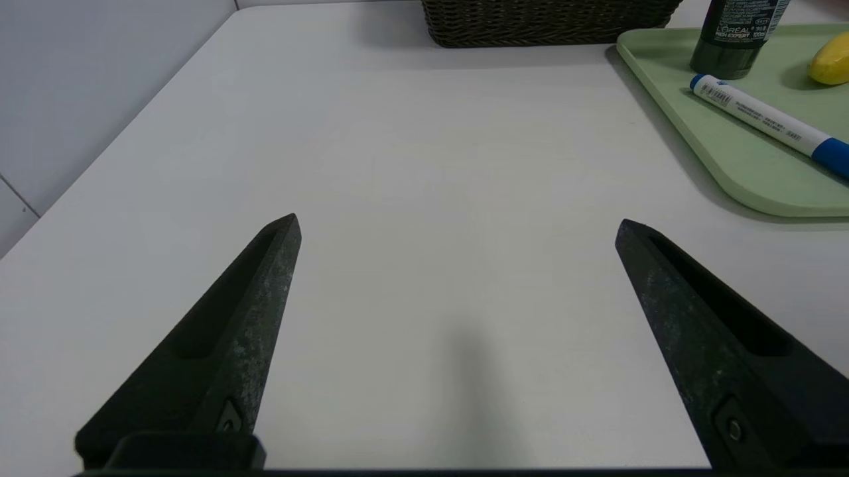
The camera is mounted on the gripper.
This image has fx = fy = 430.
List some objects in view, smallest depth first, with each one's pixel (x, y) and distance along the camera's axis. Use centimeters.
blue and white marker: [832, 153]; 26.3 cm
green tray: [761, 173]; 27.0 cm
black bottle: [733, 32]; 33.7 cm

